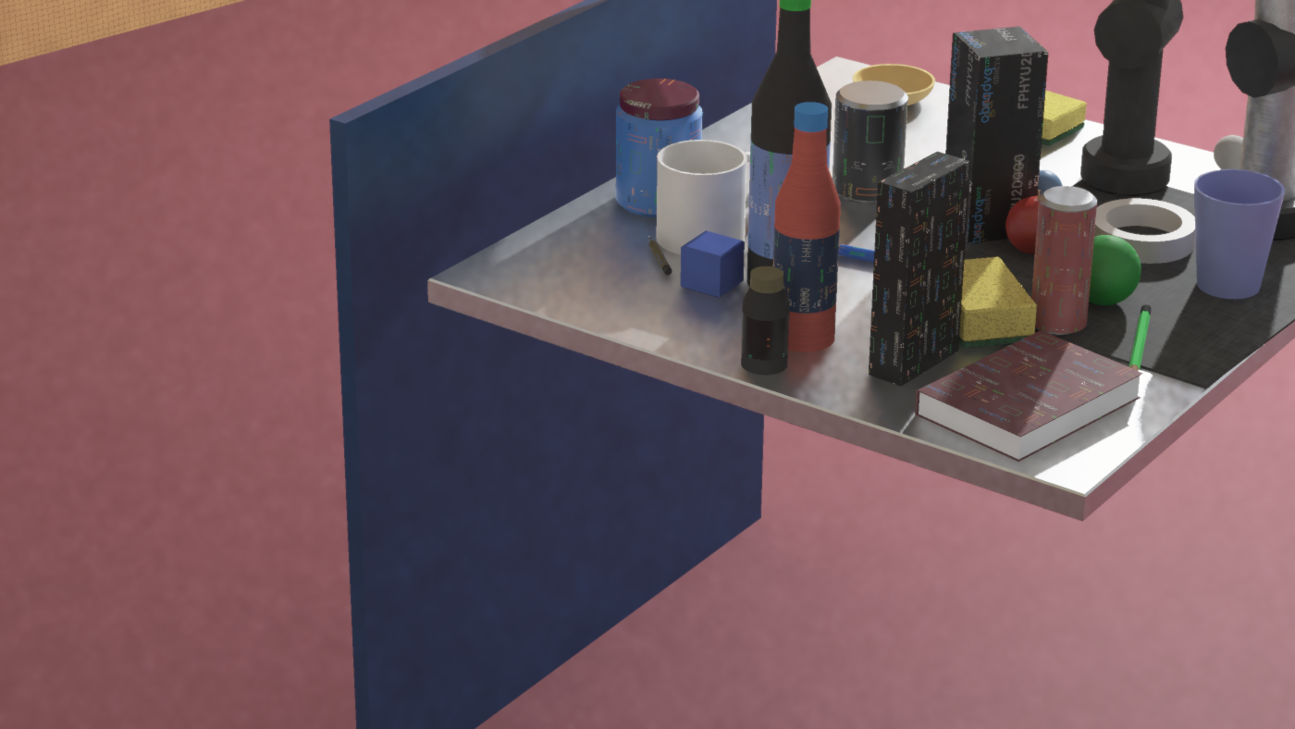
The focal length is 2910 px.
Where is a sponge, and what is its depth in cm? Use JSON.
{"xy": [993, 305], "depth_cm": 269.6}
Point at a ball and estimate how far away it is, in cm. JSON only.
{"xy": [1113, 270], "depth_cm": 274.5}
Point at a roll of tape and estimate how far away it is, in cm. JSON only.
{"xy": [1152, 217], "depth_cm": 294.5}
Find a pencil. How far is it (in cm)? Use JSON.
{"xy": [1140, 337], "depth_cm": 270.7}
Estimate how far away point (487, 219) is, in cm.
304.6
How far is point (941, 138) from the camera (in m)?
3.16
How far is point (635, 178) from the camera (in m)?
2.95
